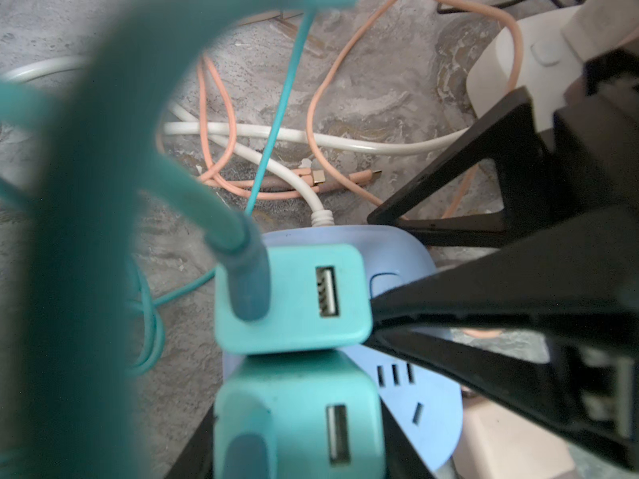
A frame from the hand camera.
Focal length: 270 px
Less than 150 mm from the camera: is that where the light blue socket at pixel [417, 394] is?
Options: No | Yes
Yes
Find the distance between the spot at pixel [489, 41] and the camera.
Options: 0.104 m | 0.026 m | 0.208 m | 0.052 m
0.208 m
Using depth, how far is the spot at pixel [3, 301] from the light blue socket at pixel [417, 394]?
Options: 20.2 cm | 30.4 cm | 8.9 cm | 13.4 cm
20.2 cm
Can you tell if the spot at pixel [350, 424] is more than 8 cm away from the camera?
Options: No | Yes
No
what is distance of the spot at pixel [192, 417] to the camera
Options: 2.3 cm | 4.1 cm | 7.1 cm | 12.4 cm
12.4 cm
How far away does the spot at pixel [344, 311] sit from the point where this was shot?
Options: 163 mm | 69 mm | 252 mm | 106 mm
69 mm
